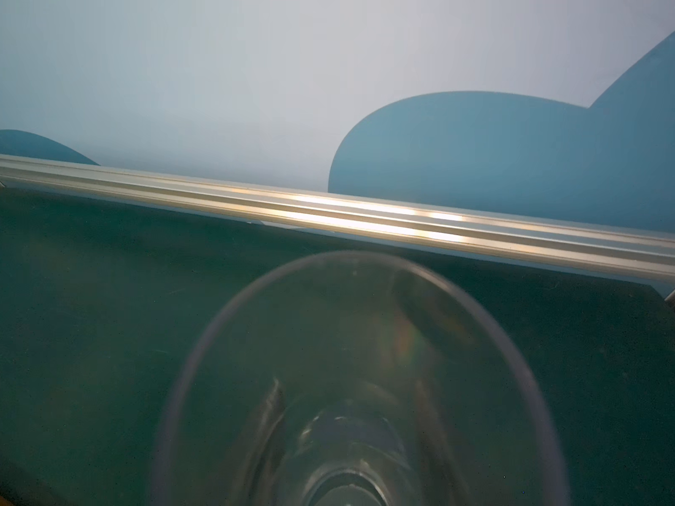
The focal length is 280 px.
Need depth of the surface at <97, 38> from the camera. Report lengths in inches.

12.8 in

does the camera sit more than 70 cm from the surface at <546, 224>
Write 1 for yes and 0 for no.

0

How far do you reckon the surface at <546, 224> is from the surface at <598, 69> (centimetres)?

13.7 cm

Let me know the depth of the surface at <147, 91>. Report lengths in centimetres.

35.0 cm

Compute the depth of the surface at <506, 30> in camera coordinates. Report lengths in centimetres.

19.8 cm

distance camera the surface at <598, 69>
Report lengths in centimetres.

19.6 cm

